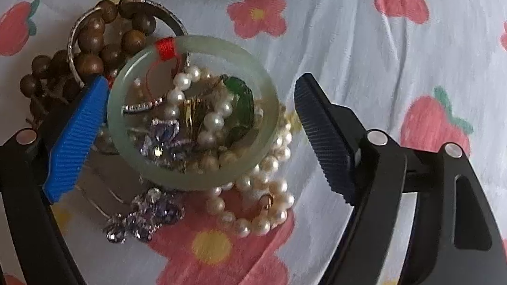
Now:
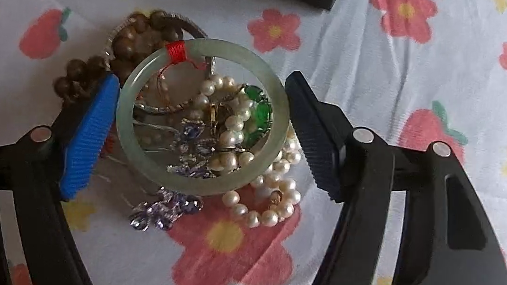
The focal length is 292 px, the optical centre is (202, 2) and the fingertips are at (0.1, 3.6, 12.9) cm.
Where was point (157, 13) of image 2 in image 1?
out of view
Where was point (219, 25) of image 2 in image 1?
[195, 10]
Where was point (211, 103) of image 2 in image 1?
[187, 99]
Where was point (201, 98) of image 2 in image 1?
[176, 93]
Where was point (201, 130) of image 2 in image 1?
[175, 131]
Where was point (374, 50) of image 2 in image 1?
[369, 32]
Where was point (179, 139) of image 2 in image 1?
[150, 142]
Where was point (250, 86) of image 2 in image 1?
[231, 77]
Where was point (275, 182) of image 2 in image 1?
[264, 183]
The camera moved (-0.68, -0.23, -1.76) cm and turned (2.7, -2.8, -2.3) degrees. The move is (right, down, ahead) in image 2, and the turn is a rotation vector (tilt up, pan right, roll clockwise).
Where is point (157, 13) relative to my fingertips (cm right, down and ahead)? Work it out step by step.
Same point in image 1: out of view, so can't triangulate
Estimated depth: about 18.1 cm
Right of the camera = (x - centre x) * depth / focal length = (157 - 202) * 18.1 / 292 = -2.8 cm
Down from the camera = (y - centre y) * depth / focal length = (13 - 2) * 18.1 / 292 = 0.7 cm
From the fingertips = (right, down, depth) - fingertips = (-2.8, 0.7, 18.1) - (0.1, 3.6, 12.9) = (-2.9, -2.9, 5.2) cm
Is that point where the fingertips would close? no
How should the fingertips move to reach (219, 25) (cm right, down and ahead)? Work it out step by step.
Same point in image 1: (195, 10)
Lens distortion: small
Corrected for the turn = (195, 10) rotated by (-2.7, 2.8, 2.3) degrees = (209, 24)
Shift in x = 209 - 219 = -10 px
Pixels from centre = 209 - 202 = 7 px
Depth = (focal length * move right - pixels from centre * move ahead) / shift = (292 * (-0.68) - 7 * (-1.76)) / (-10) = (-198.56 - (-12.32)) / (-10) = -186.24 / (-10) = 18.6 cm
Right of the camera = (x - centre x) * depth / focal length = (219 - 202) * 18.6 / 292 = 1.1 cm
Down from the camera = (y - centre y) * depth / focal length = (25 - 2) * 18.6 / 292 = 1.5 cm
From the fingertips = (right, down, depth) - fingertips = (1.1, 1.5, 18.6) - (0.1, 3.6, 12.9) = (1.0, -2.1, 5.7) cm
Is that point where the fingertips would close? no
